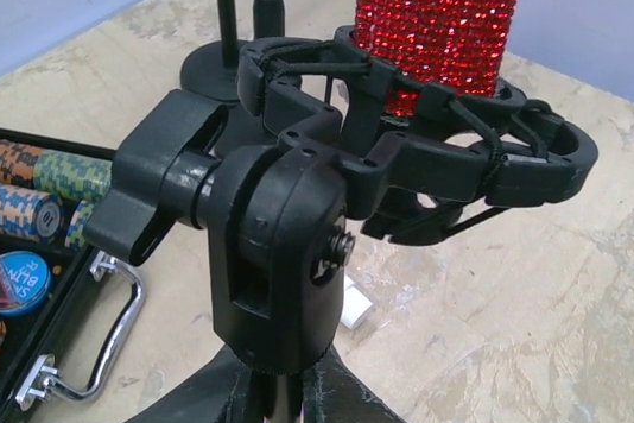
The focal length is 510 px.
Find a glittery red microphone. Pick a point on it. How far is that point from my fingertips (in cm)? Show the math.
Where the fingertips would meet: pixel (284, 333), depth ≈ 14.8 cm
Glittery red microphone: pixel (435, 4), depth ≈ 11.0 cm
Forward = object depth - fingertip depth = 11.0 - 14.8 = -3.8 cm
Right of the fingertips ≈ 3.5 cm
Down from the fingertips ≈ -7.7 cm
Distance = √(forward² + right² + down²) = √((-3.8)² + 3.5² + (-7.7)²) = 9.3 cm
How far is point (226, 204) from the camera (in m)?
0.076
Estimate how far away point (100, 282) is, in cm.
37.4
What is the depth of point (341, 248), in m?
0.082
